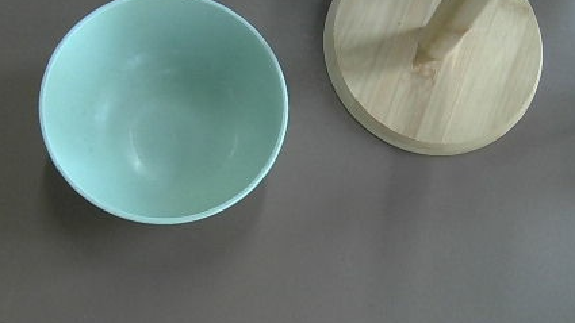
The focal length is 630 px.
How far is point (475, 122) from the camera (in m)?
0.412
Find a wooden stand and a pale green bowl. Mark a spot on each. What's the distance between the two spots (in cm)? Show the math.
Wooden stand: pixel (433, 37), depth ≈ 39.3 cm
Pale green bowl: pixel (163, 99), depth ≈ 39.2 cm
Offset in the image plane ≈ 17.4 cm
Depth offset = 39.3 - 39.2 = 0.1 cm
Total distance = √(offset in the image plane² + depth offset²) = √(17.4² + 0.1²) = 17.4 cm
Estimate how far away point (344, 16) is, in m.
0.414
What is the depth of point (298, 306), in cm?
38.9
